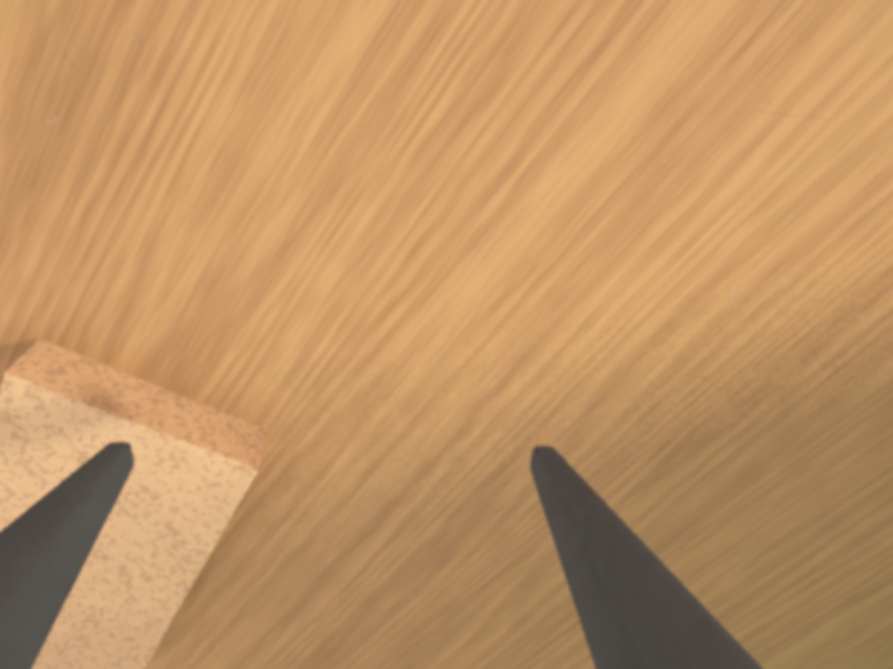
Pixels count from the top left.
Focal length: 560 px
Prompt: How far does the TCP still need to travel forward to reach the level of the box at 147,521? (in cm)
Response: Around 6.7cm.

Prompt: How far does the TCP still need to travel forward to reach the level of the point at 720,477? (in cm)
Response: Around 10.2cm.

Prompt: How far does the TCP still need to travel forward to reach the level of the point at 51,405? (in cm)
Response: Around 6.6cm.

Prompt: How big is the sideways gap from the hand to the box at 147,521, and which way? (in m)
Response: Left: 0.091m.

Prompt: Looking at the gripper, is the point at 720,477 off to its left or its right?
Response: Right.

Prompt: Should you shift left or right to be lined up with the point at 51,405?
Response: Left.

